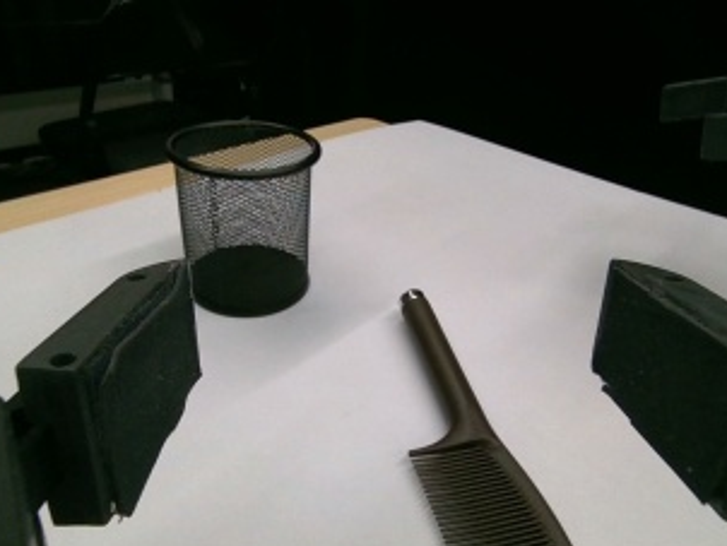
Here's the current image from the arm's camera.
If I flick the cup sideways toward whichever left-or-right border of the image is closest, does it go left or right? left
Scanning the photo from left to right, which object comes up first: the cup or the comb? the cup
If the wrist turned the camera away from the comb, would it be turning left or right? left
